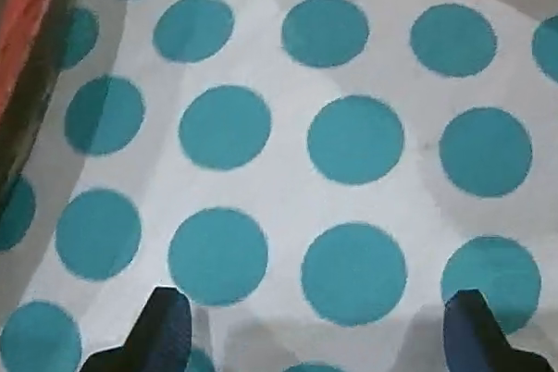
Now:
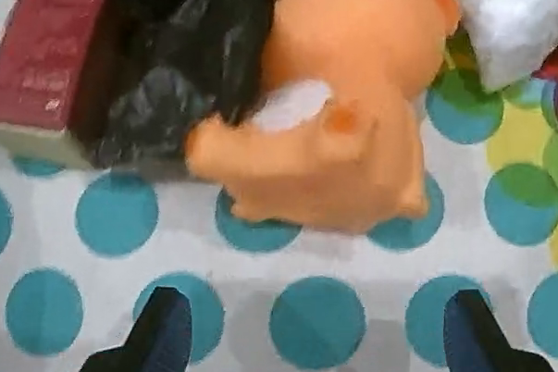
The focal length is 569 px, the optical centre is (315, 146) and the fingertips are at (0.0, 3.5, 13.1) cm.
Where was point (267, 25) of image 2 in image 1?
out of view
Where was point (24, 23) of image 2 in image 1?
out of view
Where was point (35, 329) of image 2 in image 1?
[181, 43]
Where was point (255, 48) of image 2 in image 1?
out of view
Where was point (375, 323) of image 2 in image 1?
[505, 44]
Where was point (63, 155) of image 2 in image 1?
out of view
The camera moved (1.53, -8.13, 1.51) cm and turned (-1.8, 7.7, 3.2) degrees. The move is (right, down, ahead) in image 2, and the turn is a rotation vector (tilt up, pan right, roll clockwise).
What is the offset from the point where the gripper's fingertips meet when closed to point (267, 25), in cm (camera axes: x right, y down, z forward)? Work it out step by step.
Same point in image 1: out of view, so can't triangulate
Depth by eye ≈ 12.6 cm
Right of the camera = (x − centre x) × depth / focal length = (267 − 315) × 12.6 / 569 = -1.1 cm
Down from the camera = (y − centre y) × depth / focal length = (25 − 146) × 12.6 / 569 = -2.7 cm
From the fingertips = (right, down, depth) − fingertips = (-1.1, -2.7, 12.6) − (0.0, 3.5, 13.1) = (-1.1, -6.2, -0.5) cm
Would the fingertips close on that exact spot? no
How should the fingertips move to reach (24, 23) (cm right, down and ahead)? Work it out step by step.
Same point in image 1: out of view, so can't triangulate
Depth by eye ≈ 13.6 cm
Right of the camera ≈ -7.8 cm
Down from the camera ≈ -3.3 cm
From the fingertips = (right, down, depth) − fingertips = (-7.8, -3.3, 13.6) − (0.0, 3.5, 13.1) = (-7.8, -6.8, 0.5) cm
Would the fingertips close on that exact spot? no
